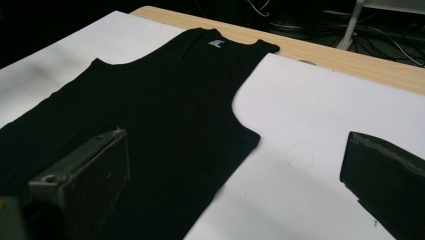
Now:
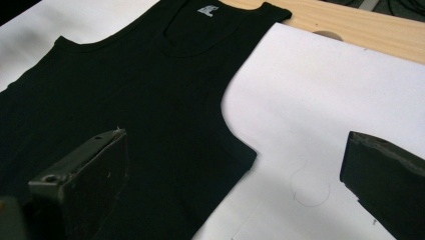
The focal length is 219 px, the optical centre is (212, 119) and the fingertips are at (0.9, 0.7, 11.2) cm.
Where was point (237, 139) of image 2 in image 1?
[246, 128]
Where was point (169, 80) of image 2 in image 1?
[190, 90]
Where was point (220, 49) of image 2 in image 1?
[227, 69]
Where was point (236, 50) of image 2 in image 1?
[240, 70]
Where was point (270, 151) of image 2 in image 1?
[269, 135]
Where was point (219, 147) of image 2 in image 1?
[232, 133]
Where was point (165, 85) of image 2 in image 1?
[187, 93]
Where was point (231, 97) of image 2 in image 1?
[238, 101]
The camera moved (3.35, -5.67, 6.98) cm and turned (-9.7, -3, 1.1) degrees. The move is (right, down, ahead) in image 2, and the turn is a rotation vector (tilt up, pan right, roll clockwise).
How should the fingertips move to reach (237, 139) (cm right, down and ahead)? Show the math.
Match in image 1: (246, 128)
Lens distortion: small
Corrected for the turn = (246, 128) rotated by (9.7, 3, -1.1) degrees = (258, 90)
Parallax in y = 90 - 139 = -49 px
Pixels from centre = 90 - 119 = -29 px
Depth = (focal length * move down - pixels from centre * move ahead) / parallax = (219 * (-5.67) - (-29) * 6.98) / (-49) = (-1241.73 - (-202.42)) / (-49) = -1039.31 / (-49) = 21.2 cm
Right of the camera = (x - centre x) * depth / focal length = (237 - 212) * 21.2 / 219 = 2.4 cm
Down from the camera = (y - centre y) * depth / focal length = (139 - 119) * 21.2 / 219 = 1.9 cm
From the fingertips = (right, down, depth) - fingertips = (2.4, 1.9, 21.2) - (0.9, 0.7, 11.2) = (1.5, 1.2, 10.0) cm
Between the fingers? no
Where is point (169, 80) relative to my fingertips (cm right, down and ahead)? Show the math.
Match in image 1: (190, 90)
Lens distortion: small
Corrected for the turn = (190, 90) rotated by (9.7, 3, -1.1) degrees = (200, 52)
Parallax in x = 200 - 169 = 31 px
Pixels from centre = 200 - 212 = -12 px
Depth = (focal length * move right - pixels from centre * move ahead) / parallax = (219 * 3.35 - (-12) * 6.98) / 31 = (733.65 - (-83.76)) / 31 = 817.41 / 31 = 26.4 cm
Right of the camera = (x - centre x) * depth / focal length = (169 - 212) * 26.4 / 219 = -5.2 cm
Down from the camera = (y - centre y) * depth / focal length = (80 - 119) * 26.4 / 219 = -4.7 cm
From the fingertips = (right, down, depth) - fingertips = (-5.2, -4.7, 26.4) - (0.9, 0.7, 11.2) = (-6.1, -5.4, 15.2) cm
Between the fingers? no
